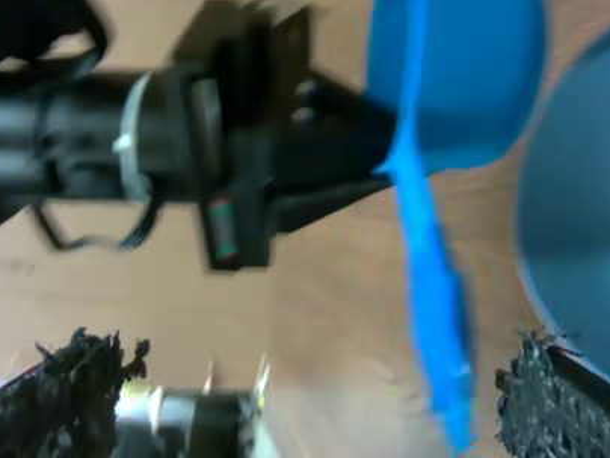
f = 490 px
Query: Side offset from my fingertips to the blue scoop located at (456, 43)?
Result: right 1.6 inches
Query: How much does the wrist need to advance for the fingertips to be even with the blue scoop located at (456, 43)?
Result: 3.0 inches
Query: The blue scoop located at (456, 43): does the gripper go up or down in its camera picture to point straight at it?
Result: up
